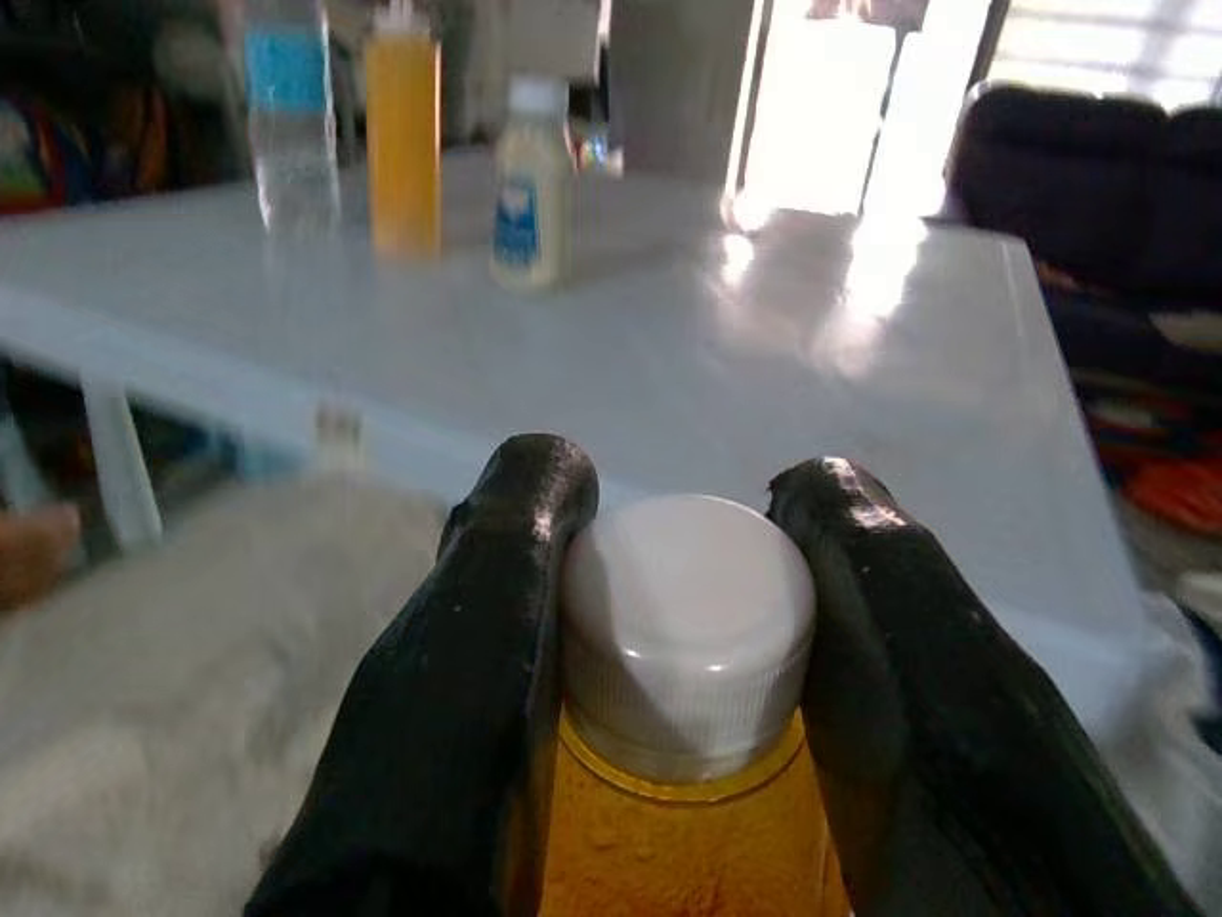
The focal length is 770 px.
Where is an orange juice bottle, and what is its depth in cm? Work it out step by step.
Location: (401, 56)
Endpoints: (367, 129), (437, 128)
Span in the image = √((437 - 367)² + (129 - 128)²) = 70 px
Actual span ≈ 5.0 cm
Distance = focal length × actual span / span in the image = 770 × 5.0 / 70 = 55.0 cm
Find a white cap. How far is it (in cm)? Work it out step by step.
Location: (684, 591)
Endpoints: (688, 495), (688, 782)
Span in the image = 782 - 495 = 287 px
Actual span ≈ 3.1 cm
Distance = focal length × actual span / span in the image = 770 × 3.1 / 287 = 8.3 cm
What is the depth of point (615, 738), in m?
0.078
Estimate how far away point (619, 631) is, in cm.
7.3
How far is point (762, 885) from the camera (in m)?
0.083
